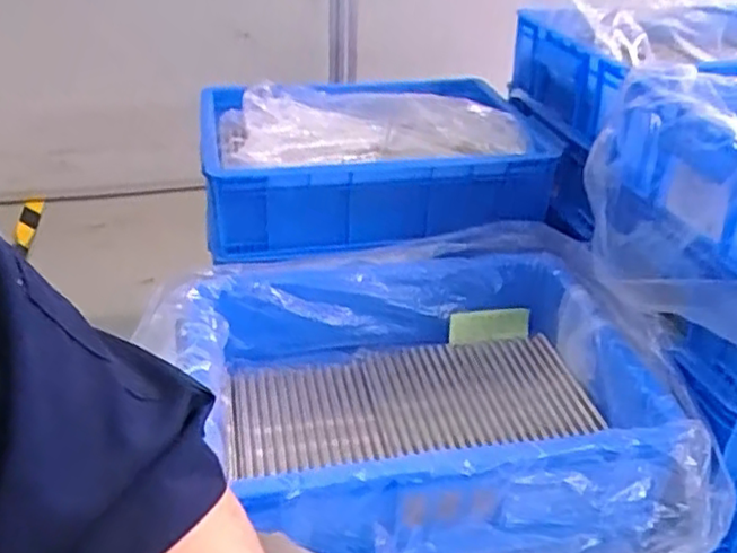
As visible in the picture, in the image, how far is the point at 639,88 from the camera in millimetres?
719

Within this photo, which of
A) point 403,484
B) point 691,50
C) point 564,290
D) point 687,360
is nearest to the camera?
point 403,484

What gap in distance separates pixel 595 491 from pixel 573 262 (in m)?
0.309

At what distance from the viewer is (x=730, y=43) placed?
987mm

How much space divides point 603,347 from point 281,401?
32.1cm

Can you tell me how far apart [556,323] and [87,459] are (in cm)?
61.6

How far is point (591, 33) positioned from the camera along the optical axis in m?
0.855

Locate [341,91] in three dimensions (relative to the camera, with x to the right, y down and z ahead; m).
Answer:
(-0.038, -0.262, 1.055)

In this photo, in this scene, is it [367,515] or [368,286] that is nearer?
[367,515]

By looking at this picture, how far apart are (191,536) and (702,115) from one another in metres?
0.539

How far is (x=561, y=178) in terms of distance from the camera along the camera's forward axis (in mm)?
934

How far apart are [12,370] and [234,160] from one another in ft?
1.958

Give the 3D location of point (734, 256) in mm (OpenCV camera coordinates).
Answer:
(296, -16, 603)

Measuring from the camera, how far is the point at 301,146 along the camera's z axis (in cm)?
83.6

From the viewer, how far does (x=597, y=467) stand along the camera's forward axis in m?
0.606

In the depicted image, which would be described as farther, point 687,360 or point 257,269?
point 257,269

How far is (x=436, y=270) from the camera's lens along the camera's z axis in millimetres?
841

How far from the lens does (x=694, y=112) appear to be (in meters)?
0.633

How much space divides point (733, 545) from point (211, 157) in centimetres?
68.3

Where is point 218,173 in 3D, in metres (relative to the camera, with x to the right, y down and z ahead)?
(-0.163, -0.112, 0.809)

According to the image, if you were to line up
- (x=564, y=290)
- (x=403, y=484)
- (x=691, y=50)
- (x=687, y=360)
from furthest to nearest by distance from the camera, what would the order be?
(x=691, y=50) → (x=564, y=290) → (x=687, y=360) → (x=403, y=484)

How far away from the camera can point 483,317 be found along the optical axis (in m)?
0.849

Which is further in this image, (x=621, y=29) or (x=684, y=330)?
(x=621, y=29)
